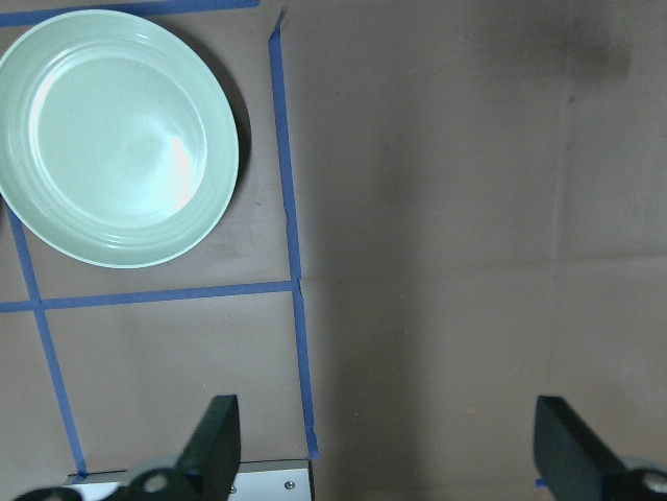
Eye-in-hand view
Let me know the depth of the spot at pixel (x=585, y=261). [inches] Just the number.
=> 18.1
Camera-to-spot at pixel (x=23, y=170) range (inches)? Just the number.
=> 15.6
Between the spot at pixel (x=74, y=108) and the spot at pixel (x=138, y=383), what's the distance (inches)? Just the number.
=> 10.3
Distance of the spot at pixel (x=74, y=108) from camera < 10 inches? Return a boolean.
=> False
